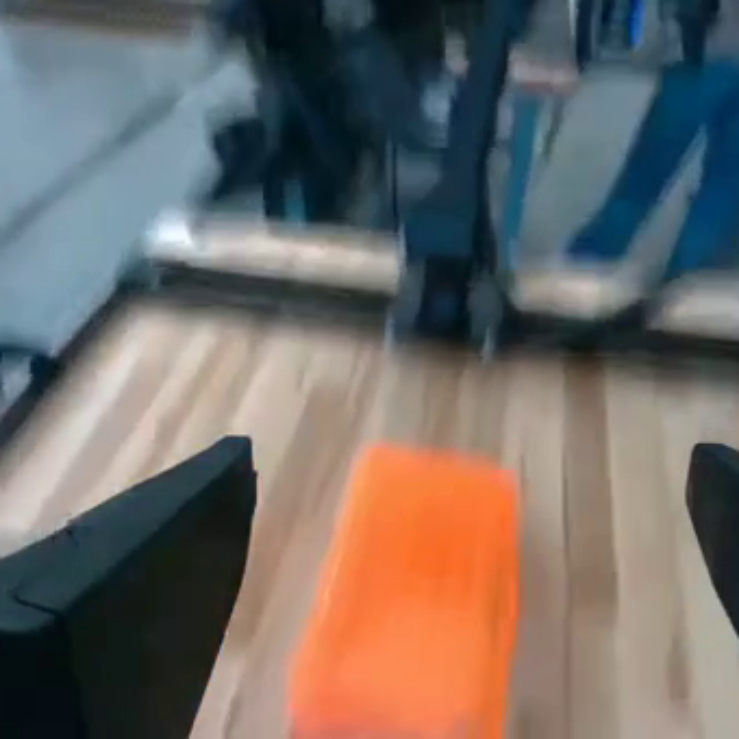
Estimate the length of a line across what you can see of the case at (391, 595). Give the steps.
Real span ≈ 13.7 cm
Edges: (317, 588), (518, 609)
Apparent span = √((518 - 317)² + (609 - 588)²) = 202 px
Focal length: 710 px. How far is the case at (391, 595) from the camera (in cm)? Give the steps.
Depth = focal length · real span / apparent span = 710 · 13.7 / 202 = 48.2 cm
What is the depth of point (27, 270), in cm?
238.9
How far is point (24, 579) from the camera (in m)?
0.062
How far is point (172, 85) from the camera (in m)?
3.747
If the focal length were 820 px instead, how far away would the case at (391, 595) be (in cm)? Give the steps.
Depth = focal length · real span / apparent span = 820 · 13.7 / 202 = 55.6 cm
